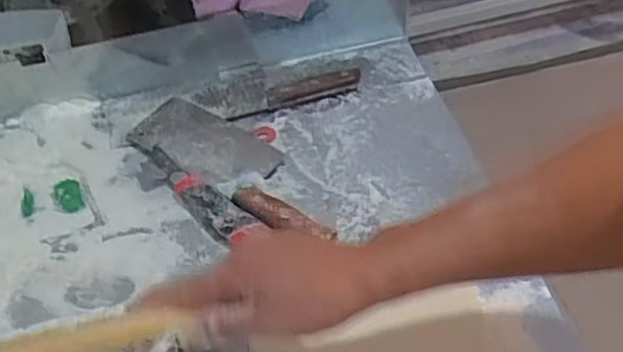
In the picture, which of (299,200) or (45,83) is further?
(45,83)

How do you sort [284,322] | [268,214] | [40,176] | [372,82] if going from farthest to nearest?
[372,82] > [40,176] > [268,214] > [284,322]

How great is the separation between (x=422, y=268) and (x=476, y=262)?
0.037m

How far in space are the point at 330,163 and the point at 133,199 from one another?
23.5cm

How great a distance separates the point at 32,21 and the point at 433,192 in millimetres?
538

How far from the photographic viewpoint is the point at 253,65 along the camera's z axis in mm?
916

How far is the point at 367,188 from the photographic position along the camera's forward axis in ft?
2.527

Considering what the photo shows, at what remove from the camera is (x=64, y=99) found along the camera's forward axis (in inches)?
34.79

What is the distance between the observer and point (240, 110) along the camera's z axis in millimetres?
861

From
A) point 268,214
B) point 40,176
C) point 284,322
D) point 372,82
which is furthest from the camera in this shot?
point 372,82

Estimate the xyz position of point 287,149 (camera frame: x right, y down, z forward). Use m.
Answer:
(-0.030, -0.032, 0.819)

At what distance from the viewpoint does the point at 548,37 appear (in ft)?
8.070

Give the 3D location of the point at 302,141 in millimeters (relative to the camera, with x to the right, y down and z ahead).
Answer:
(-11, -43, 830)

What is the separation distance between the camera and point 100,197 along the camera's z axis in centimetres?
78.1

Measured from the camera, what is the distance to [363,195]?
764 mm

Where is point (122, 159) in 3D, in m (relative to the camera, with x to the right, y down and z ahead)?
(-0.231, -0.020, 0.817)

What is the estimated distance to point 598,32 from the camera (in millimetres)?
2421

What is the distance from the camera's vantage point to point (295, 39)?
914 mm

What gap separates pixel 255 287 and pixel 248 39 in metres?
0.508

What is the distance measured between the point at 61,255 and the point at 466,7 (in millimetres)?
1802

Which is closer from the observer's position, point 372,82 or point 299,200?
point 299,200

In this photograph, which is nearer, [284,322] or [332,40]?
[284,322]

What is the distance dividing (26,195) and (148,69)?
0.782ft
